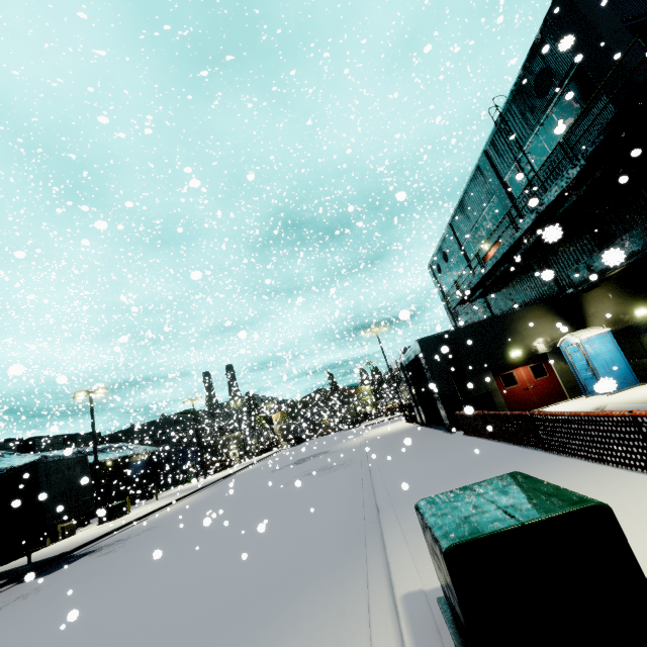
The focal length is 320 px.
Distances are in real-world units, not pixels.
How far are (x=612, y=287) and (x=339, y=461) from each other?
16.8m

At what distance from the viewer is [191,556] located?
946cm

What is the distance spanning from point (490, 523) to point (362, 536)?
532 cm

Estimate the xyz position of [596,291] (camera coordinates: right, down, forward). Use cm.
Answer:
(1284, -150, 1519)

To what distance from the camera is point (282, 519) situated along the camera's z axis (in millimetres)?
10547

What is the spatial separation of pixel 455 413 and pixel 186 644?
1260 centimetres

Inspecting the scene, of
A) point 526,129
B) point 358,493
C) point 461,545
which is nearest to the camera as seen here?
point 461,545

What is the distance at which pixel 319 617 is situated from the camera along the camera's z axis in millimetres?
4535

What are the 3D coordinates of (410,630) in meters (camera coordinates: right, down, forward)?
(0.89, 3.11, 3.28)

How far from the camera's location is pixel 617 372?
1427 centimetres

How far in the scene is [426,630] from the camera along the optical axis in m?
3.23

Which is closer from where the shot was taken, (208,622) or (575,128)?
(208,622)

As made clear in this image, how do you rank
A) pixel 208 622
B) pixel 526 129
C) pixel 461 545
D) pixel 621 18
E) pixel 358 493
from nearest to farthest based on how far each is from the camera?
pixel 461 545
pixel 208 622
pixel 358 493
pixel 621 18
pixel 526 129

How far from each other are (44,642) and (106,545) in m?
11.3

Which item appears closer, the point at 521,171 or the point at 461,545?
the point at 461,545

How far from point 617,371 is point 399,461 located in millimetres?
10617

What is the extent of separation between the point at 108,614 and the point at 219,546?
10.0 ft

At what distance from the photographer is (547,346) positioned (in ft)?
54.9

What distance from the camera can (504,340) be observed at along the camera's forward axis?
671 inches

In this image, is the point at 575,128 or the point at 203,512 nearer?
the point at 575,128

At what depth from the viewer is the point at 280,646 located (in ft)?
13.7

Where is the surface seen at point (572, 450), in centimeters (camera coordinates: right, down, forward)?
(543, 277, 705)

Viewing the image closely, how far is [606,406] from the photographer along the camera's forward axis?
39.2ft
